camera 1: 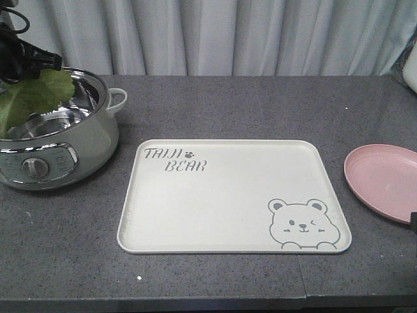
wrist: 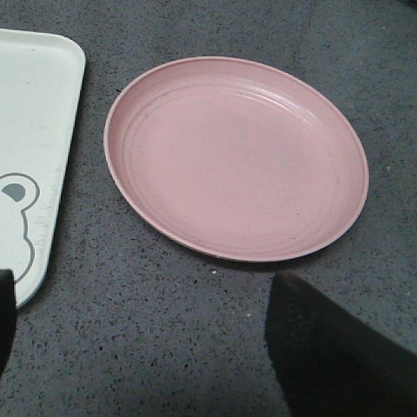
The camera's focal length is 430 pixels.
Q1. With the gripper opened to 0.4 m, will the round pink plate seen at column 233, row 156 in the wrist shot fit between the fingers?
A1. yes

